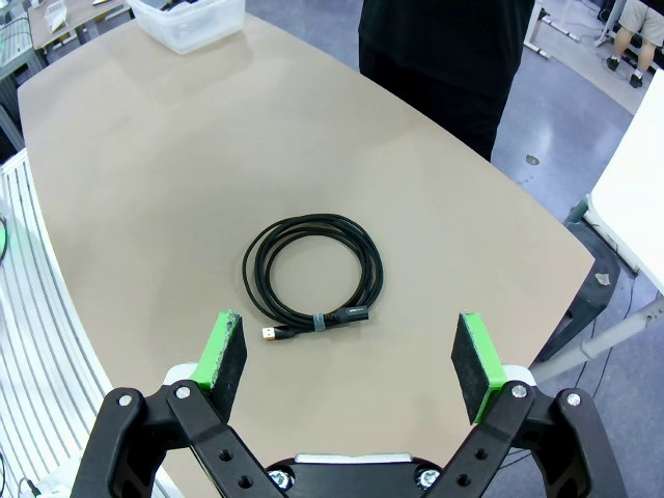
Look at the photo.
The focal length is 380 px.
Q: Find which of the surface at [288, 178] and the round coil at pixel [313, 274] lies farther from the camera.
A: The surface at [288, 178].
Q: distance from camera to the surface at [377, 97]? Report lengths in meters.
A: 0.606 meters.
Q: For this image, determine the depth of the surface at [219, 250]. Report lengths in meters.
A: 0.450 meters.
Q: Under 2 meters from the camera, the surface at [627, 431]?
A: Yes.
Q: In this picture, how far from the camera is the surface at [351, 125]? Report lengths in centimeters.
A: 56.6 centimeters.
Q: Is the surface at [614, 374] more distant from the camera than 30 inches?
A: Yes.
